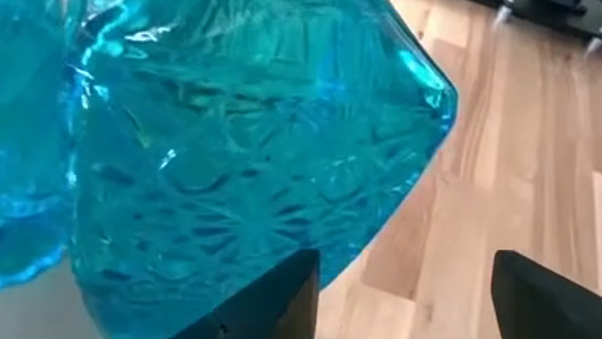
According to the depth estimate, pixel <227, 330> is 70 mm from the camera.
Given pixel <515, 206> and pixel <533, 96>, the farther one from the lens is pixel <533, 96>.
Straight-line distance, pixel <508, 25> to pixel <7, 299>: 511 mm.
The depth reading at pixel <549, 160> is 416 mm.
